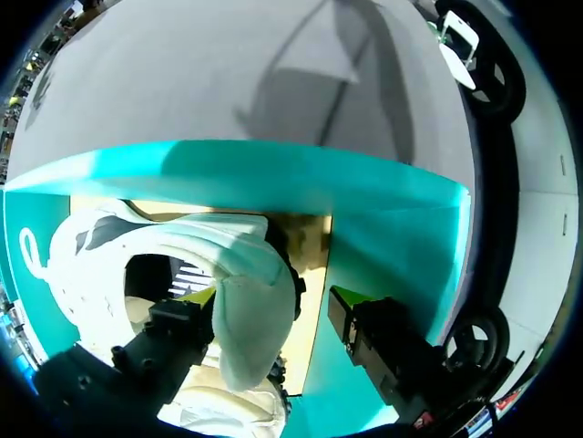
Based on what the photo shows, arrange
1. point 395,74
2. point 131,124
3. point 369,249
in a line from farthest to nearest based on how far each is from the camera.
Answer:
point 395,74, point 131,124, point 369,249

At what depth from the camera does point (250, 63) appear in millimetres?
164

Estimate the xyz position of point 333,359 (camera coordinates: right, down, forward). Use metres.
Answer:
(0.043, 0.123, 0.130)

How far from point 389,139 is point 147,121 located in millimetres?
279

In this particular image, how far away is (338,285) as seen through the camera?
14.7 centimetres

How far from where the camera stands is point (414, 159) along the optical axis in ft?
0.62

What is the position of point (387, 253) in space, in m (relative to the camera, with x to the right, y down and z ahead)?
(0.053, 0.018, 0.088)

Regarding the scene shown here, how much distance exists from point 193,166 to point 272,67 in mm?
203

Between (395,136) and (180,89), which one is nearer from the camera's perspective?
(180,89)

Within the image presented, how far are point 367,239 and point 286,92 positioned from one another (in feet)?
0.54

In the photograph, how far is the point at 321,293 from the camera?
182mm

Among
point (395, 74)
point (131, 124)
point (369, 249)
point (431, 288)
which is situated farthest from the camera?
point (395, 74)

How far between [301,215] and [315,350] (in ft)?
0.50

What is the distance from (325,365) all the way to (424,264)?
0.493 ft

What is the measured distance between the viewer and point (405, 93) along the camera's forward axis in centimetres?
18.2

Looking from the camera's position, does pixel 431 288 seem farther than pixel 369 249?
No

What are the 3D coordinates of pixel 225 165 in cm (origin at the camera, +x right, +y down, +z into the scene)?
(-1.2, -1.1, 3.8)

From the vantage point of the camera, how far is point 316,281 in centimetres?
18.0

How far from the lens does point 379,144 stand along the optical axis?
18.3 cm

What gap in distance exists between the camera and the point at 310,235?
175 mm

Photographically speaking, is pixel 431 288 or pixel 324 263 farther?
pixel 324 263

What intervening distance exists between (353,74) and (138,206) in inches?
11.21

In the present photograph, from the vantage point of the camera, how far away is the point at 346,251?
140 millimetres
